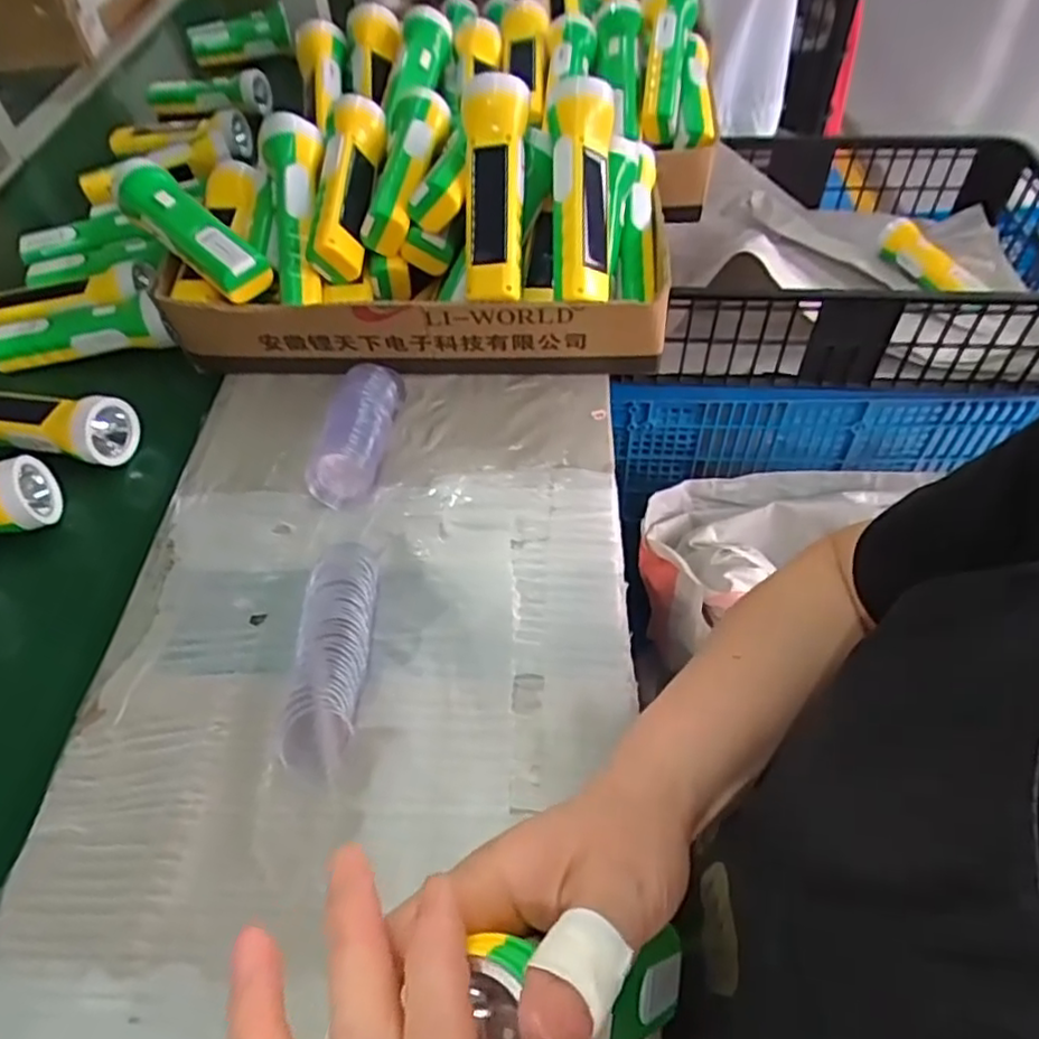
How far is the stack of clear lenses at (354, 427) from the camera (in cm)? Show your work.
Endpoints: (378, 365), (330, 508)
Actual span ≈ 11.7 cm
Span in pixels = √((378 - 330)² + (508 - 365)²) = 151 px
Focal length ≈ 710 px
Depth = focal length × actual span / span in pixels = 710 × 11.7 / 151 = 55.0 cm
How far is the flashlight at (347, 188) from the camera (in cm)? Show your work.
Endpoints: (363, 96), (328, 281)
Actual span ≈ 15.6 cm
Span in pixels = √((363 - 328)² + (281 - 96)²) = 188 px
Depth = focal length × actual span / span in pixels = 710 × 15.6 / 188 = 58.9 cm
